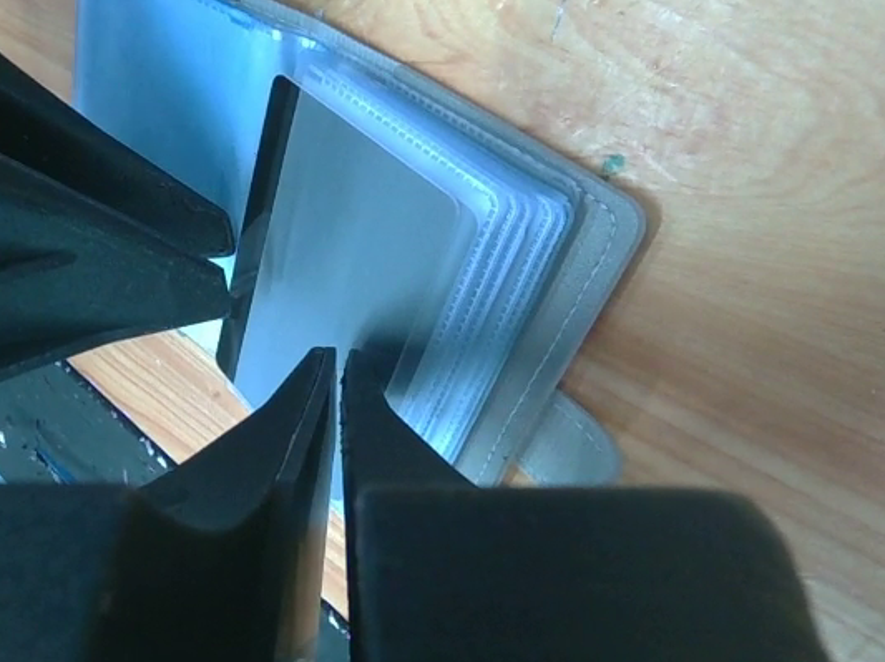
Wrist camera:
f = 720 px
Along the tool axis, the pale plastic credit card at x=347, y=234 sits beyond the tool tip by 19 millimeters.
Compared with the fingertips, the pale plastic credit card at x=347, y=234 sits off to the side by 3 millimeters right.
